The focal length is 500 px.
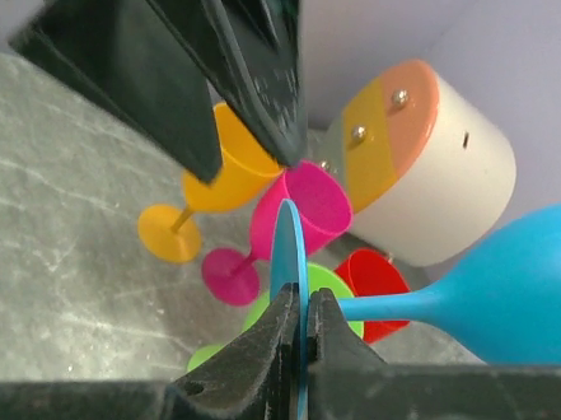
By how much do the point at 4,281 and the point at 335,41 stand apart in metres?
0.552

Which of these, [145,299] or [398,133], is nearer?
[145,299]

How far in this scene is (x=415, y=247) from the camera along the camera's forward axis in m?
0.668

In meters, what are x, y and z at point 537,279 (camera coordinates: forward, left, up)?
(0.155, -0.084, -0.023)

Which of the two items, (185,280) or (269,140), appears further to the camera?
(185,280)

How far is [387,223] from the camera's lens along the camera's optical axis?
2.068ft

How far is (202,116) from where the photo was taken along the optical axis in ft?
0.632

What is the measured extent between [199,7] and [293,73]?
44 mm

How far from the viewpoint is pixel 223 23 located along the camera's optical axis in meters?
0.135

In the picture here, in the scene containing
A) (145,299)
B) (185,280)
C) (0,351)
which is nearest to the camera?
(0,351)

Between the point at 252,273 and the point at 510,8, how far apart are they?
562mm

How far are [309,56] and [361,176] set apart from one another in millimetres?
241

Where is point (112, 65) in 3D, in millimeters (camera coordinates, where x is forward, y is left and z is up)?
(170, 54, 47)

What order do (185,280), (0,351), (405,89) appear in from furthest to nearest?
(405,89)
(185,280)
(0,351)

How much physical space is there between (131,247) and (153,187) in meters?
0.089

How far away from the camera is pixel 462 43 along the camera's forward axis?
0.806 metres

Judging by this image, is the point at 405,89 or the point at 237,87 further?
the point at 405,89

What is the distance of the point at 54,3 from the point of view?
0.150 m

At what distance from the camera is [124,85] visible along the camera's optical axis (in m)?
0.174

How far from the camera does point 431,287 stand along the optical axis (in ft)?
0.581

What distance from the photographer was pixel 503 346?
6.38 inches

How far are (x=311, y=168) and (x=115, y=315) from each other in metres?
0.232

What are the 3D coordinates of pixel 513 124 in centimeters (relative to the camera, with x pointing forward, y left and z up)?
(73.6, -35.4, 13.1)
